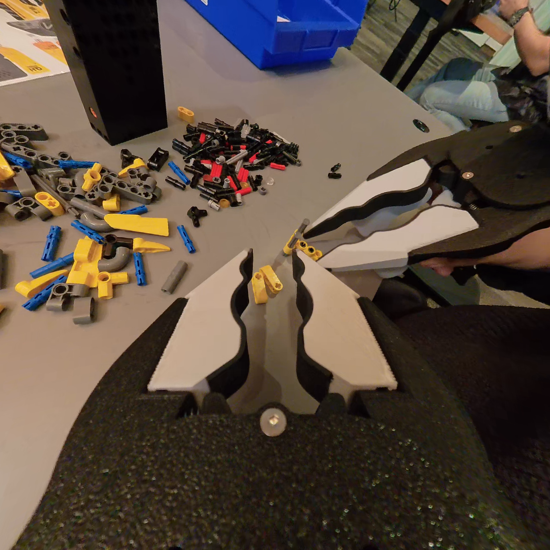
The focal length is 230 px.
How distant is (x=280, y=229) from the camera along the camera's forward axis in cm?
21.0

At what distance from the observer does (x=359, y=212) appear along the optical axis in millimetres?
182

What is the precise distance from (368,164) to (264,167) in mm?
151

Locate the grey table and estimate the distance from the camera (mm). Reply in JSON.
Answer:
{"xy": [312, 119], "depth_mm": 306}

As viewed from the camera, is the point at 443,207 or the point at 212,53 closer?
the point at 443,207

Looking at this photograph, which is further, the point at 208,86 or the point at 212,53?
the point at 212,53

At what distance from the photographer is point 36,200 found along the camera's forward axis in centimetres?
14.8

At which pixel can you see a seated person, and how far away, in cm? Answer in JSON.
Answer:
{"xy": [464, 98], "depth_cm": 126.3}

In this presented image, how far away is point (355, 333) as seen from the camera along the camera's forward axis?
7.9 cm

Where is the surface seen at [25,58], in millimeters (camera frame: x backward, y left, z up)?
(-202, 219, 190)

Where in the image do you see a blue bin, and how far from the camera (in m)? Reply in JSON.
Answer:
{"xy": [276, 27], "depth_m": 0.268}

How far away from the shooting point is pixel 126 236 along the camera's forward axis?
163 mm

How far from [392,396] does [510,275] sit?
9.58 inches

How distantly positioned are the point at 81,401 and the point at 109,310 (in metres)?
0.049

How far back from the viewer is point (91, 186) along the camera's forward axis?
0.531 feet

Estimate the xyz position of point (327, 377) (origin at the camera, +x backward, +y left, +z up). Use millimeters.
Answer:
(-67, -15, -30)

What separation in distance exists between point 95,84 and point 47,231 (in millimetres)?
103

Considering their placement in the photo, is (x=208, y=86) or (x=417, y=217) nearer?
(x=417, y=217)

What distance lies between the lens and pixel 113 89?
164 mm

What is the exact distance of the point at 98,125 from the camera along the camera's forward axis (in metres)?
0.184

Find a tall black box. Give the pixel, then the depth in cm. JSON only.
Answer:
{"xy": [113, 68], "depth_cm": 15.5}
